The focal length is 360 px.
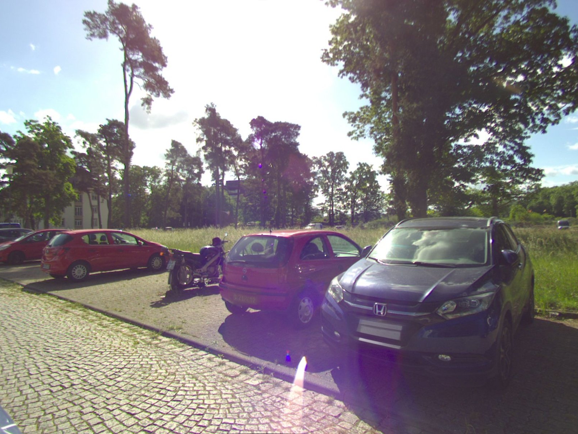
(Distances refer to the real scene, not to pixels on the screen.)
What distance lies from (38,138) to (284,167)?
3920 centimetres

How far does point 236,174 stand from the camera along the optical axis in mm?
62994

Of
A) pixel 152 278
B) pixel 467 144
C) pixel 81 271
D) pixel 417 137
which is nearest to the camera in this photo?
pixel 81 271

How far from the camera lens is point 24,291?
937cm

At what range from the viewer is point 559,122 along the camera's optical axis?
30.1 meters

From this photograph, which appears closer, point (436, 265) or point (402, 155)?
point (436, 265)

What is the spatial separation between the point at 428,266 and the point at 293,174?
57.7 m

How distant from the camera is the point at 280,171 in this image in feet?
200

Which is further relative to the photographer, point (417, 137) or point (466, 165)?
point (466, 165)

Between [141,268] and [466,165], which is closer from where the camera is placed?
[141,268]

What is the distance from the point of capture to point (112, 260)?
1070 centimetres

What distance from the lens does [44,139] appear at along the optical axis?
63.6 meters

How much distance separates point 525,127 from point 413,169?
37.5 feet

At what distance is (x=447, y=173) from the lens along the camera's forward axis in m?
25.8

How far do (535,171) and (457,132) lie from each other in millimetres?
5504

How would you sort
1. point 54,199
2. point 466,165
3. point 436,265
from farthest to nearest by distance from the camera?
point 54,199 > point 466,165 > point 436,265

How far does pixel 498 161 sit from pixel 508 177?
1355mm

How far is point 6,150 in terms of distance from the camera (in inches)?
1687

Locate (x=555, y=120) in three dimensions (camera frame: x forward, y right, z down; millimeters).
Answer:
(29846, 20859, -7331)

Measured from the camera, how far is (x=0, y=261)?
569 inches

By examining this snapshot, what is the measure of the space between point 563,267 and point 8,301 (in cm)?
1154

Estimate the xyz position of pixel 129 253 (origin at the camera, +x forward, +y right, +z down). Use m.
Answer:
(11.13, -5.08, 1.13)

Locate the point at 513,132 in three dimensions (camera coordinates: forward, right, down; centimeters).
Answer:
(2186, 1297, -479)
